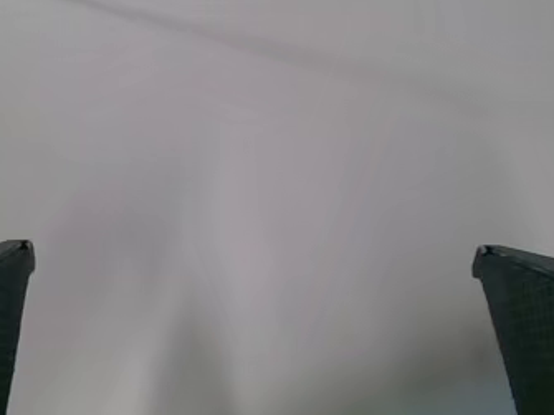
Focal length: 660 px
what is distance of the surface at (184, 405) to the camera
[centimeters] 15.4cm
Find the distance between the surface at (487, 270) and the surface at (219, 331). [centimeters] 8.3cm
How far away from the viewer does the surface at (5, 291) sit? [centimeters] 8.4cm
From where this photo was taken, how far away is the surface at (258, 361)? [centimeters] 16.7cm
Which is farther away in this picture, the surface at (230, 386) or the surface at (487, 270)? the surface at (230, 386)
